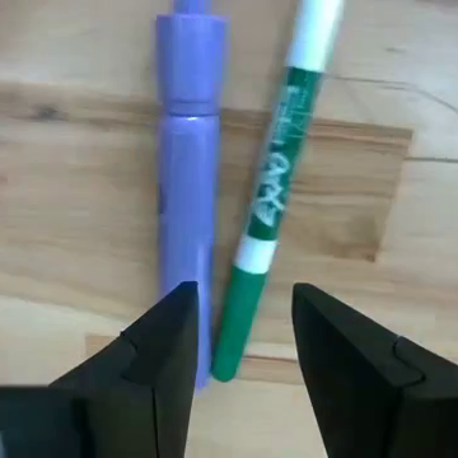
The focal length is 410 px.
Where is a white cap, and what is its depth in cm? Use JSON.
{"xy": [317, 37], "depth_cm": 10.1}
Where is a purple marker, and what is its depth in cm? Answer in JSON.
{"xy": [190, 29], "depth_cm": 9.4}
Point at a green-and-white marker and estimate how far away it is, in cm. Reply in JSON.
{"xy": [271, 199], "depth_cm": 11.8}
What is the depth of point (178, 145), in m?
0.106
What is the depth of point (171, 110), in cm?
10.4
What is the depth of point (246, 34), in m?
0.110
